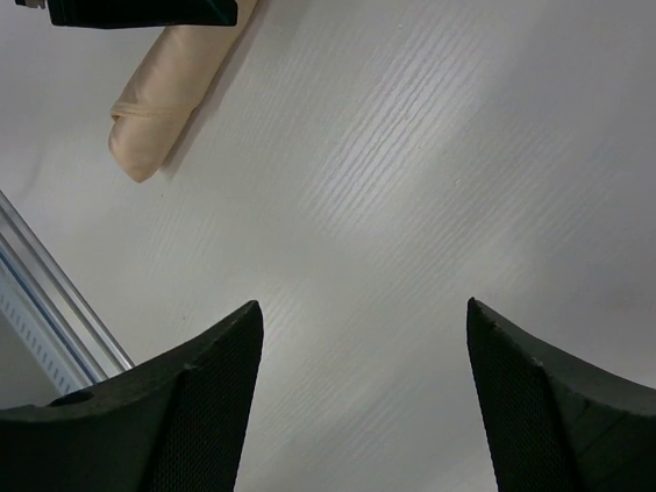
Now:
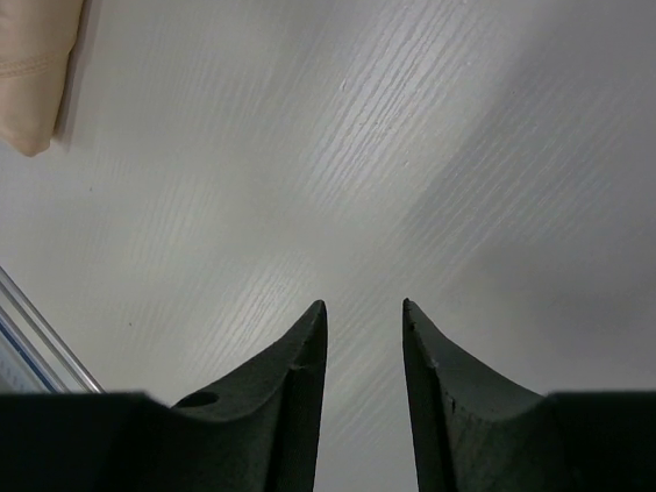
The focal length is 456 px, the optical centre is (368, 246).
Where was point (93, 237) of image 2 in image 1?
[183, 255]
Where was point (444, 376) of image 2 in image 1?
on the gripper
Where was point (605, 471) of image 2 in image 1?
on the gripper
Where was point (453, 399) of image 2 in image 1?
on the gripper
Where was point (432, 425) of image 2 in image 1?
on the gripper
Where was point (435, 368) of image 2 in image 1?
on the gripper
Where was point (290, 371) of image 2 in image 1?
on the gripper
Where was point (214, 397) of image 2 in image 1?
on the gripper
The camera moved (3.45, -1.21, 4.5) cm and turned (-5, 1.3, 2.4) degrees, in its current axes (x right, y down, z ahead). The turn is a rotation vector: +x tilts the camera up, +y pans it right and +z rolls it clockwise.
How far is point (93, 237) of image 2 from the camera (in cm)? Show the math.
In image 1: (183, 255)
Lens distortion: small
Corrected for the turn = (183, 255) rotated by (5, -1.3, -2.4) degrees = (170, 223)
Parallax in x = 170 − 93 = 77 px
Pixels from centre = 170 − 368 = -198 px
Depth = (focal length × move right − pixels from centre × move ahead) / parallax = (456 × 3.45 − (-198) × 4.5) / 77 = (1573.2 − (-891)) / 77 = 2464.2 / 77 = 32.0 cm
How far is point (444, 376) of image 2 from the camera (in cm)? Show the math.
In image 1: it moves with the camera, so can't triangulate
Depth by eye ≈ 8.6 cm
